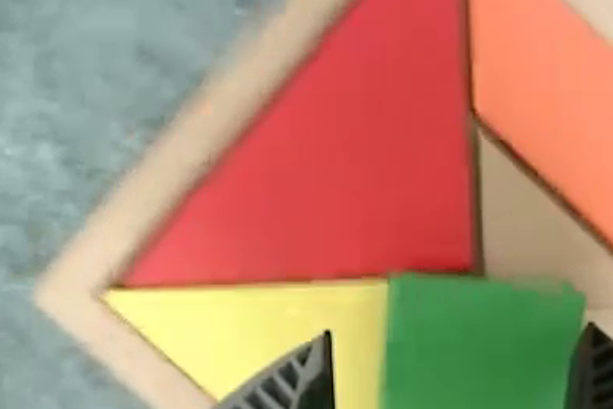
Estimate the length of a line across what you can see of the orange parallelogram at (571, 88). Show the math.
True size ≈ 2.7 cm
Edge pixels: (512, 150), (612, 46)
Size in the image = √((612 − 512)² + (150 − 46)²) = 144 px
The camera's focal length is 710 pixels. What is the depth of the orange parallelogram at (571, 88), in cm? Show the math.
Depth = focal length × true size ÷ size in the image = 710 × 2.7 ÷ 144 = 13.3 cm
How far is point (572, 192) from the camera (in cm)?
13.7
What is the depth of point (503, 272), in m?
0.141
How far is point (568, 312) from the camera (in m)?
0.128
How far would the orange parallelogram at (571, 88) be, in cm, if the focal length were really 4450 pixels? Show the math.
Depth = focal length × true size ÷ size in the image = 4450 × 2.7 ÷ 144 = 83.4 cm
